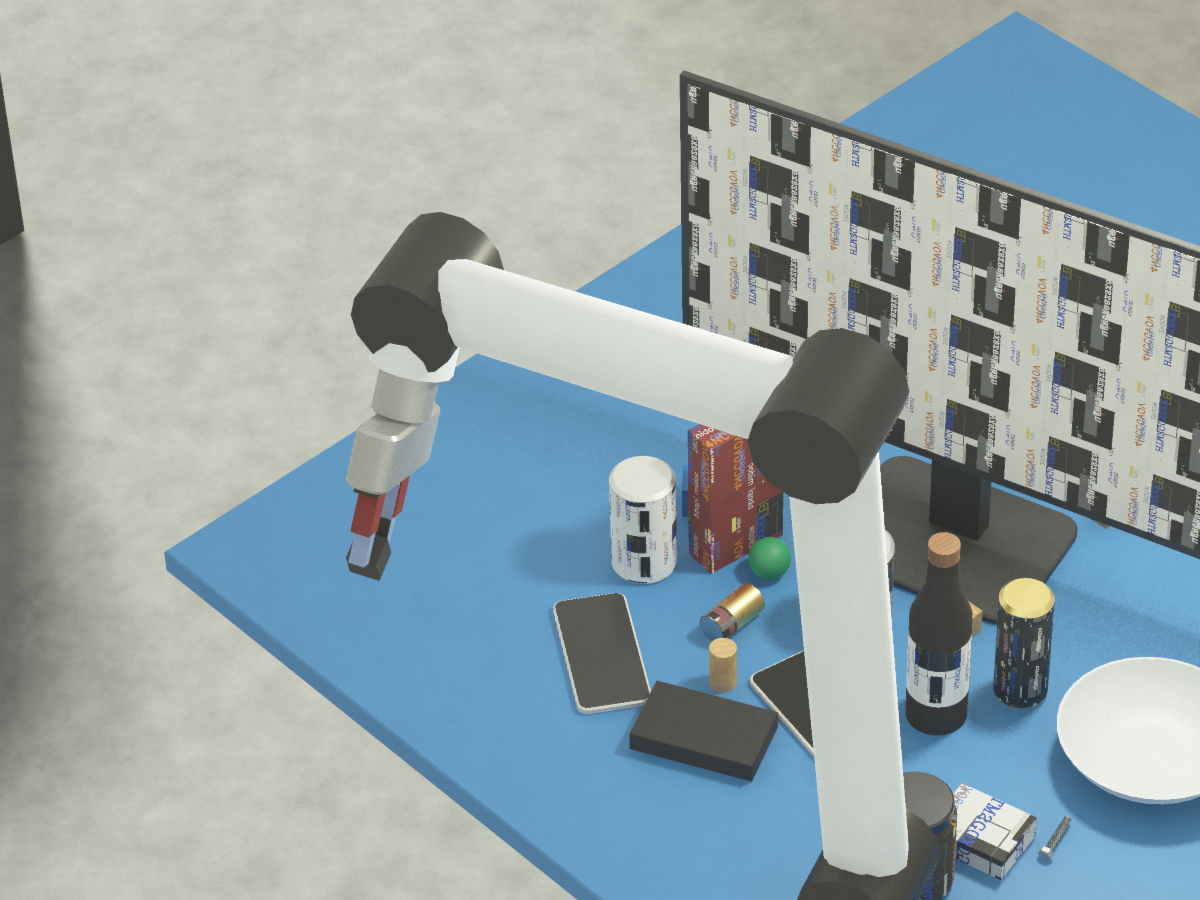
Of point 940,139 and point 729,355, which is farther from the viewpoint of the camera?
point 940,139

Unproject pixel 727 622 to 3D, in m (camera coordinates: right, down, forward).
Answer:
(0.125, 0.170, 4.111)

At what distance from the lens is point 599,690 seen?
160.44 inches

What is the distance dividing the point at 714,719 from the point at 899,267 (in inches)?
18.49

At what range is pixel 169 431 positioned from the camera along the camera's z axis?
5478 mm

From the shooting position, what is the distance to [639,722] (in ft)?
13.200

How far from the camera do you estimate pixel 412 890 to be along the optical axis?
4896 millimetres

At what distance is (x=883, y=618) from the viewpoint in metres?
3.504

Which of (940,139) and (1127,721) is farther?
(940,139)

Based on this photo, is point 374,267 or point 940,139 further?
point 374,267

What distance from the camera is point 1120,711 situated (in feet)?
13.245

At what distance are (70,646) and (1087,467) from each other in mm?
1628

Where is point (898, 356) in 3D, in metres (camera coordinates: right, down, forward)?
(0.292, -0.091, 4.089)

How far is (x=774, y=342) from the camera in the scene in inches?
164.15

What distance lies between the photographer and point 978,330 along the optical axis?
13.153 ft

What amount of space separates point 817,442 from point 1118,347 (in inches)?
26.80

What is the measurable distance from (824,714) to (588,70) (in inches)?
101.19
